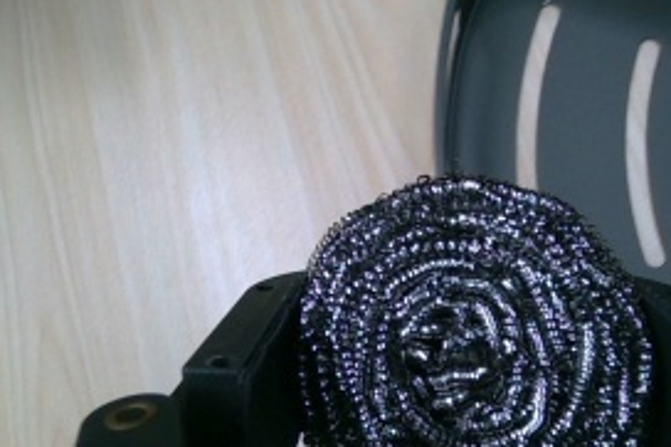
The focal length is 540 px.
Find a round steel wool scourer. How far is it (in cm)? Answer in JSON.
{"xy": [477, 366], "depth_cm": 7.8}
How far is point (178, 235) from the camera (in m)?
0.217
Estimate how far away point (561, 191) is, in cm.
19.8
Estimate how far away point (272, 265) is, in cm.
21.0
